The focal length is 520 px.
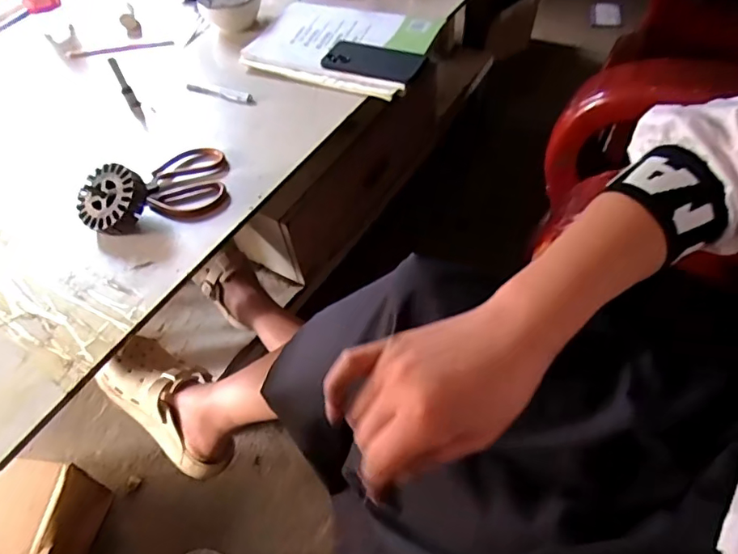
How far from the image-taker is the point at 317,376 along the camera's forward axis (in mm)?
594

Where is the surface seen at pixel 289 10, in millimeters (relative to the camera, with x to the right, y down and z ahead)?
(-140, -468, 920)

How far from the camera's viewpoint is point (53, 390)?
1.741ft

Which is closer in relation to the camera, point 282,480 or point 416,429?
point 416,429

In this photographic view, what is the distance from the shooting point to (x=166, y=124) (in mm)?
824

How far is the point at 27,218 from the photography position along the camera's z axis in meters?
0.71

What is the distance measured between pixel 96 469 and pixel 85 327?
1.534 ft

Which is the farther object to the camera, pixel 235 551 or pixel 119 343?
pixel 235 551

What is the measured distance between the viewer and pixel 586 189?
0.54m

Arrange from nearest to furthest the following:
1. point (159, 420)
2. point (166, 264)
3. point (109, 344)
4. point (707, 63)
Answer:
point (109, 344)
point (166, 264)
point (159, 420)
point (707, 63)

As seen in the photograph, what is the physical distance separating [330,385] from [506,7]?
4.700 ft

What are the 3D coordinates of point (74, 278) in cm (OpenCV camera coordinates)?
(-35.2, 0.2, 62.4)

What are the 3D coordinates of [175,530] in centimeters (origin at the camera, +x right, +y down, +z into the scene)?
(-32.3, 42.2, 87.1)

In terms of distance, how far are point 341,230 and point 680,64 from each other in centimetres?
82.1

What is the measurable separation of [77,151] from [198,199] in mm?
287

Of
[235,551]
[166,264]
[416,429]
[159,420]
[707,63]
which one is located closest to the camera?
[416,429]

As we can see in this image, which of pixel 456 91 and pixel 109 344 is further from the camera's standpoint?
pixel 456 91

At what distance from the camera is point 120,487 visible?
89.2 cm

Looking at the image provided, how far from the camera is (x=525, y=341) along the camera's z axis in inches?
11.88

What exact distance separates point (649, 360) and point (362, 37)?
26.10 inches

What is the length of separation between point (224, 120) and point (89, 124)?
24.0cm

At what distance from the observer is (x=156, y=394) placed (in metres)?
0.73

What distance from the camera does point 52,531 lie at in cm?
74.9
